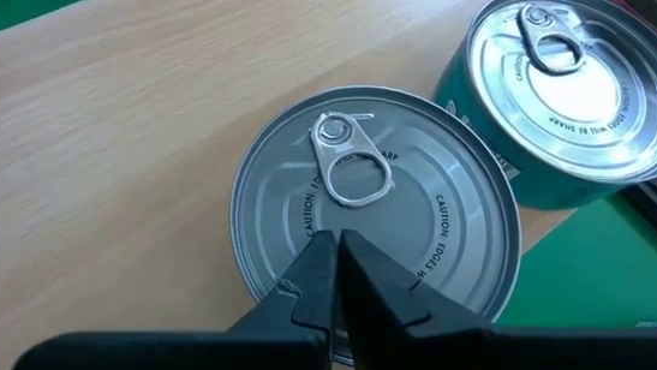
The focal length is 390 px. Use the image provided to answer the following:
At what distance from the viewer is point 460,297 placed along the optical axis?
0.11 metres

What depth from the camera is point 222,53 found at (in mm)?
165

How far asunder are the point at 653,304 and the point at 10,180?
16.31 inches

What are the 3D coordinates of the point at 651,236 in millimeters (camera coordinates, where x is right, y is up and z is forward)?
(264, -42, 333)

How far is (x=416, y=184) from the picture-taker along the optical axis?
0.12 metres

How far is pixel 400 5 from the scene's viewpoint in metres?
0.19

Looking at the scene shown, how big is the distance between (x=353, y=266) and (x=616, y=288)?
31.8 centimetres

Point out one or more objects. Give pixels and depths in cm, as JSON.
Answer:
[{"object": "silver-lidded can", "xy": [375, 216], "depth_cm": 11.6}]

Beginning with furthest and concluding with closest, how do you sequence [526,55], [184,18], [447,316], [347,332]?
[184,18] > [526,55] > [347,332] > [447,316]

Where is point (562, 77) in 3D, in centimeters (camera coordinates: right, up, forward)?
(8.5, 3.9, 14.6)

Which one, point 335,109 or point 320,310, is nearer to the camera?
point 320,310

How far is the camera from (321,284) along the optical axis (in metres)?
0.07

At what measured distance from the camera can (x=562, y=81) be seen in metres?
0.15

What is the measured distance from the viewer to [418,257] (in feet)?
0.37

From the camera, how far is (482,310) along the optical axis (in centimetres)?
11.0

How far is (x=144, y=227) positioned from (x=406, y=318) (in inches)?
4.15

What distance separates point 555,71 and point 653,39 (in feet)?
0.15

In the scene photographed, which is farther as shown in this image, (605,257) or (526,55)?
(605,257)
